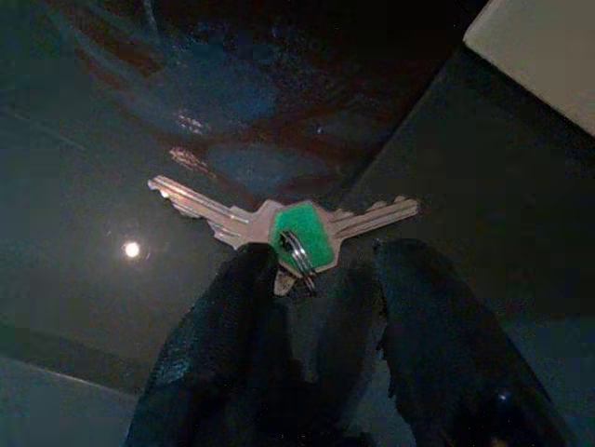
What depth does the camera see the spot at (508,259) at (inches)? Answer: 4.7
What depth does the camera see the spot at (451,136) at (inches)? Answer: 5.2
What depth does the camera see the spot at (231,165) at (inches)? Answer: 4.9
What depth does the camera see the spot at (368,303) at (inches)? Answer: 4.5
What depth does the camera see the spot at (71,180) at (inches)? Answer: 4.6
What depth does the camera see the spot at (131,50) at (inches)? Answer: 5.1
